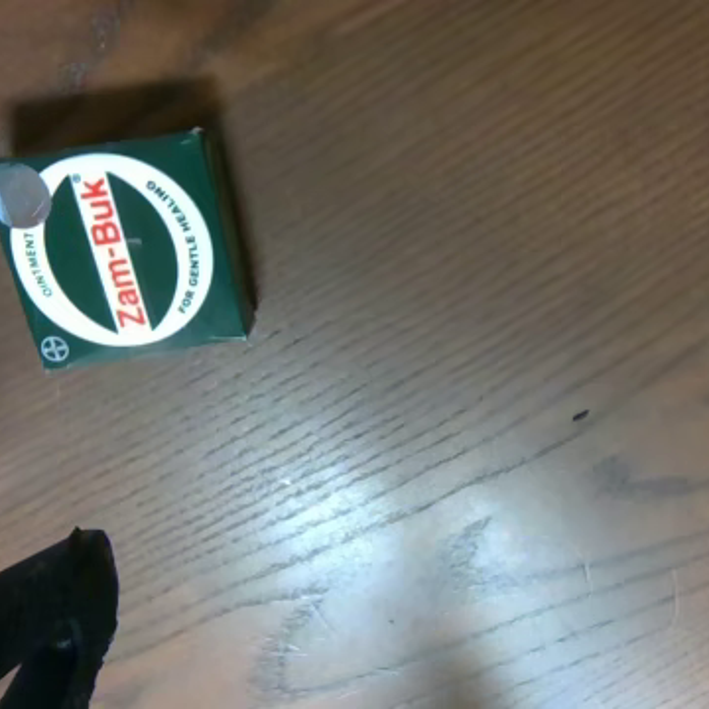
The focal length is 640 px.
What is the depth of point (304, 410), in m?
0.234
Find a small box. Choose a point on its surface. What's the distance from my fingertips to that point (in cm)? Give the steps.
Where the fingertips would meet: at (428, 586), depth ≈ 9.5 cm
Small box: at (127, 262), depth ≈ 18.1 cm
Ahead = object depth - fingertip depth = 18.1 - 9.5 = 8.6 cm
Right of the fingertips ≈ -8.6 cm
Down from the fingertips ≈ -6.0 cm
Total distance = sqrt(ahead^2 + right^2 + down^2) = sqrt(8.6^2 + (-8.6)^2 + (-6.0)^2) = 13.6 cm
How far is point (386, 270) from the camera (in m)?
0.220
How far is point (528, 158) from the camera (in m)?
0.213
